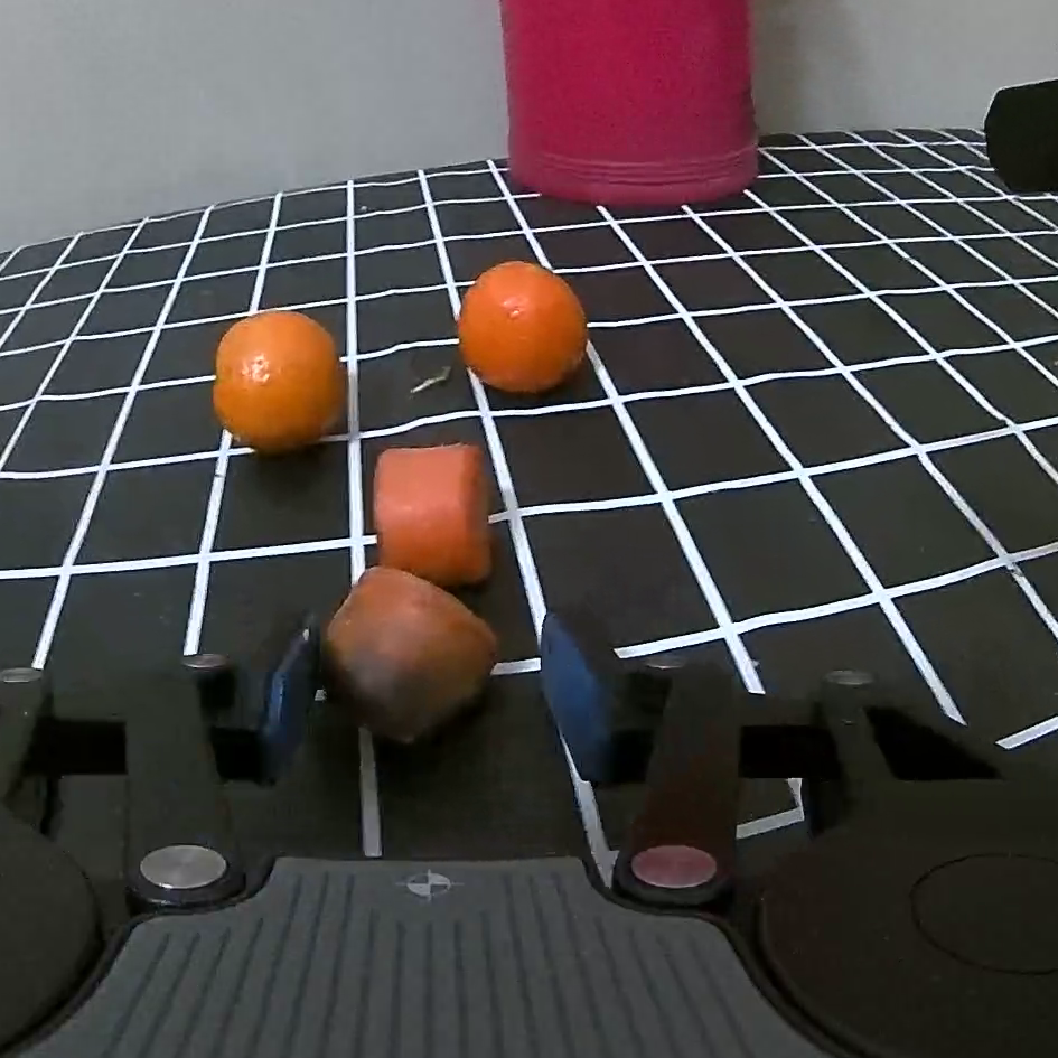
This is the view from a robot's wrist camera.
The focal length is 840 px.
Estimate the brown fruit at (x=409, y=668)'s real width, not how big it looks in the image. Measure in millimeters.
30 millimeters
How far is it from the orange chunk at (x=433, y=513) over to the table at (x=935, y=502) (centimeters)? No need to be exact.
13 centimeters
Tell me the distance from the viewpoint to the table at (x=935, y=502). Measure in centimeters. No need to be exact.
19 centimeters
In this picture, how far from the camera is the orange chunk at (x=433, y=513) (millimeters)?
170 millimeters
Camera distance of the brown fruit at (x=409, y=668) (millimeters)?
142 millimeters
